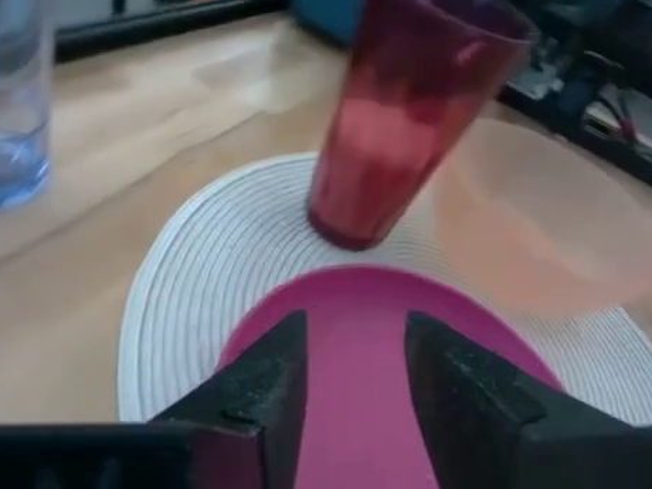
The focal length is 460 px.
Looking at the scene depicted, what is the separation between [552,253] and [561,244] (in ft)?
0.035

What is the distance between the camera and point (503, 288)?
0.298 m

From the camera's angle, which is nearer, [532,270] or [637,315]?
[532,270]

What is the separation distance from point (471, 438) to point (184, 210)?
250 millimetres

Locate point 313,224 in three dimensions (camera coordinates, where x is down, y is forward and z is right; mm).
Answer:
(-13, 314, -8)

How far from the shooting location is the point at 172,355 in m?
0.221

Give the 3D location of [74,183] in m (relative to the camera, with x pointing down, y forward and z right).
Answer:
(-0.037, 0.277, -0.154)

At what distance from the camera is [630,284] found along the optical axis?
27.9cm

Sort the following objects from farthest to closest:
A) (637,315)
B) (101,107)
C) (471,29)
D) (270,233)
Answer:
(637,315) → (101,107) → (270,233) → (471,29)

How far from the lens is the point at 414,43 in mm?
211

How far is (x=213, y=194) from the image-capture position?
1.006 feet

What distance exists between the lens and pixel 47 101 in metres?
0.236

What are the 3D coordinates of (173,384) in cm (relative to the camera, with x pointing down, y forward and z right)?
(6.6, 21.2, -7.1)

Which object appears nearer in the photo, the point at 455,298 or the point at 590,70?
the point at 455,298

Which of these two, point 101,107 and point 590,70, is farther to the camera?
point 590,70

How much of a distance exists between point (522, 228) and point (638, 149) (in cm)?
31.8

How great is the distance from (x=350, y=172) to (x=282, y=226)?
6.5cm

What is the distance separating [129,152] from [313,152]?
0.142 m

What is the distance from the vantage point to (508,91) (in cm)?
60.5

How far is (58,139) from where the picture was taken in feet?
0.976

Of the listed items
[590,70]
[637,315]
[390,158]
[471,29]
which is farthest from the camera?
[590,70]

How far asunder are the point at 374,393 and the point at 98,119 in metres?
0.265

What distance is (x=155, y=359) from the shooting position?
218 mm
